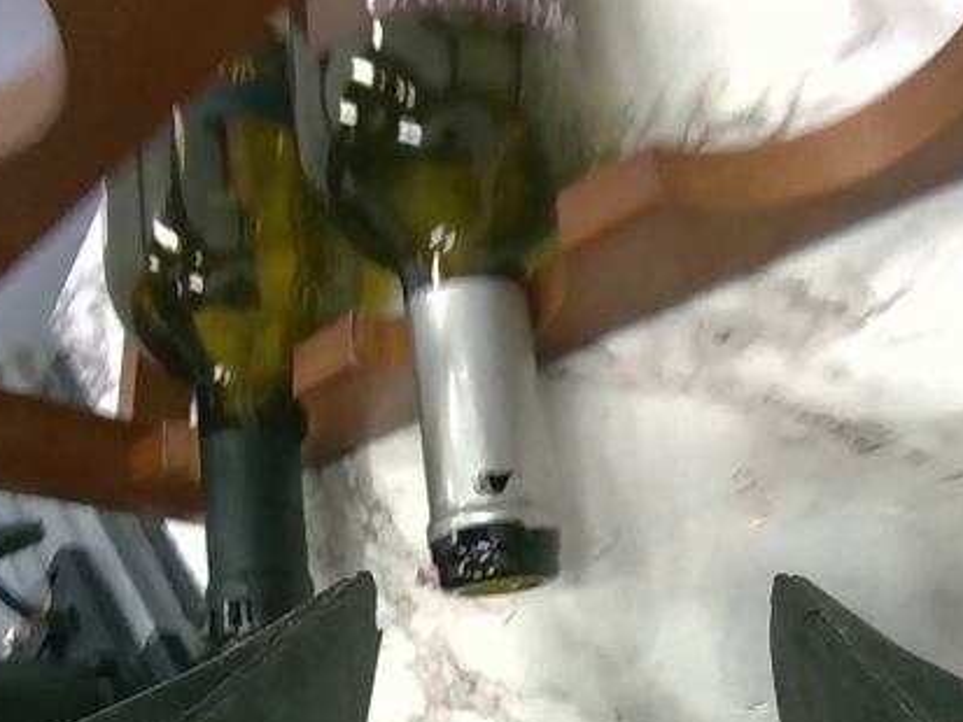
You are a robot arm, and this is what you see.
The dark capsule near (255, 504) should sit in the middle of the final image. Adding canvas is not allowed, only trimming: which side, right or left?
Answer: right
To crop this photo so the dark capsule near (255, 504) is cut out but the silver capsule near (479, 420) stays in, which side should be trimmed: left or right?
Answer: left
